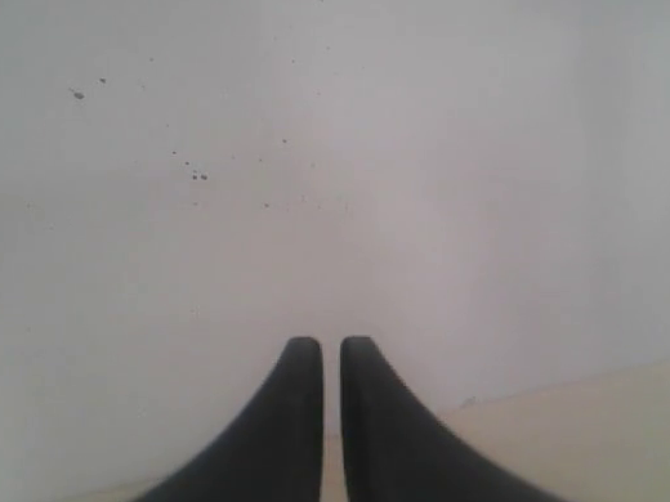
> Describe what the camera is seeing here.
Two dark gripper fingers point up from the bottom of the frame toward a plain pale grey surface with small dark specks, with a beige area along the lower edge.
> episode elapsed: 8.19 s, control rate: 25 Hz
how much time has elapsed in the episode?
8.19 s have elapsed in the episode.
> What's the camera's distance to point (401,187), in centimeters? Number only.
62.2
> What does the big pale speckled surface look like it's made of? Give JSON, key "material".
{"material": "painted plaster or drywall"}
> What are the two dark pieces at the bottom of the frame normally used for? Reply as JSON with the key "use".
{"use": "gripping and holding objects"}
> Guess how far the wall at (195,173) is from the lens. Report lengths in centimeters. Number only.
56.3
